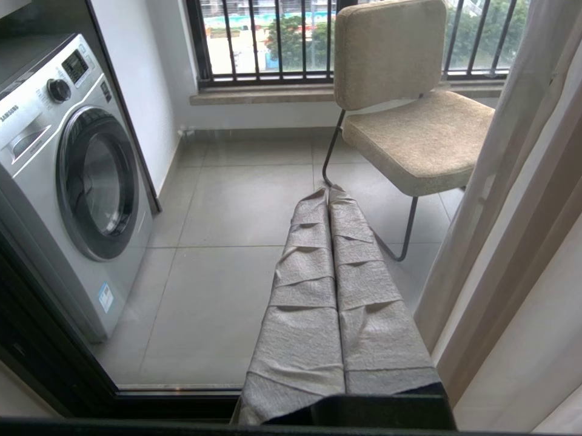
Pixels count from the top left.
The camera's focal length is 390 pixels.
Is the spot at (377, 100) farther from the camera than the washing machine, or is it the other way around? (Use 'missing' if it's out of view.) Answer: That's the spot at (377, 100).
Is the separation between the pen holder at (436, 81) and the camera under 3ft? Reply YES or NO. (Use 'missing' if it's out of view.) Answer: missing
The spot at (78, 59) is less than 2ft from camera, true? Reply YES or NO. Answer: NO
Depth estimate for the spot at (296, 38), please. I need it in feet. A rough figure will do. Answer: I'd estimate 5ft.
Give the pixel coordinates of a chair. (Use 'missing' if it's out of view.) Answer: (408, 133)
